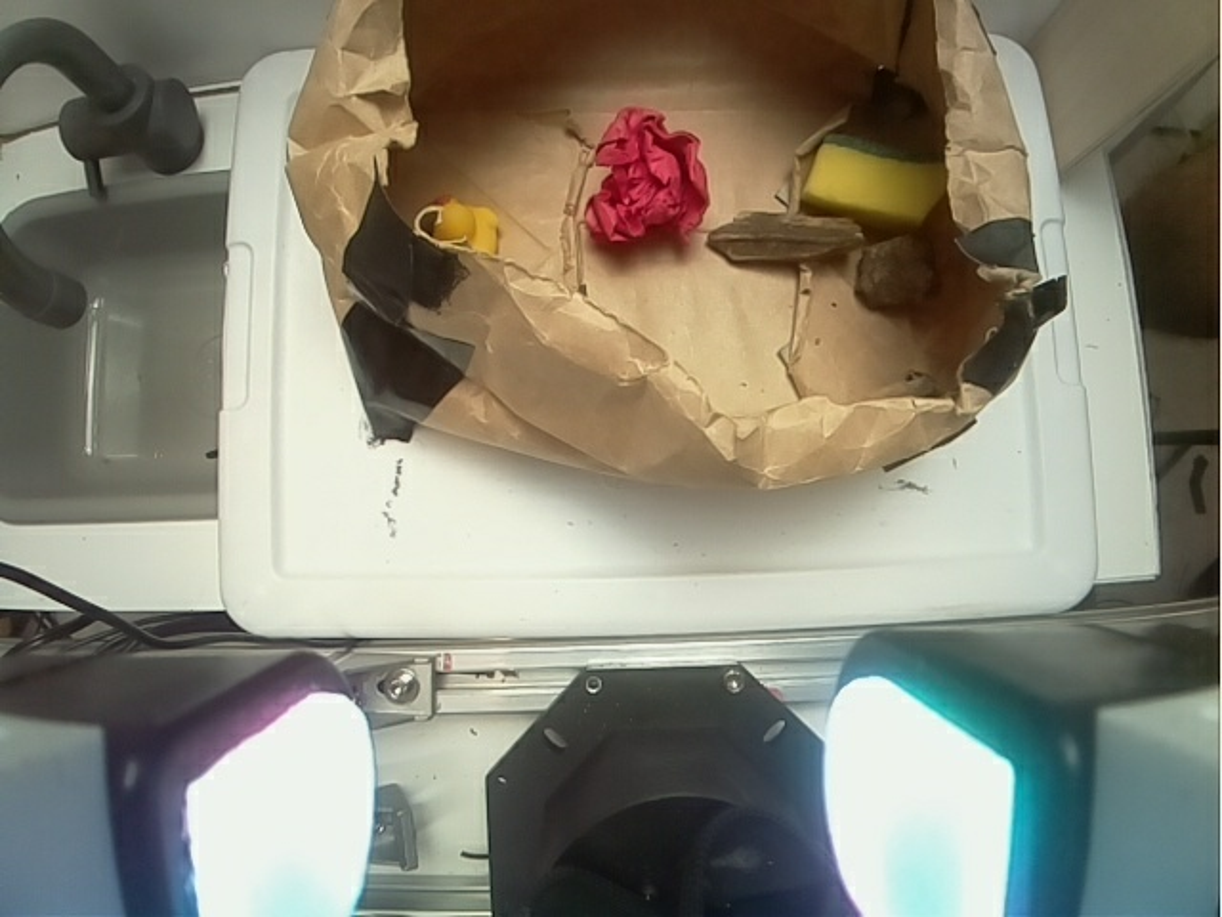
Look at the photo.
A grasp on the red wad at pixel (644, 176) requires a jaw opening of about four centimetres.
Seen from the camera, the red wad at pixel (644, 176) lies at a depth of twenty-seven centimetres.
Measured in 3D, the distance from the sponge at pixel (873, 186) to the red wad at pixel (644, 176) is ten centimetres.
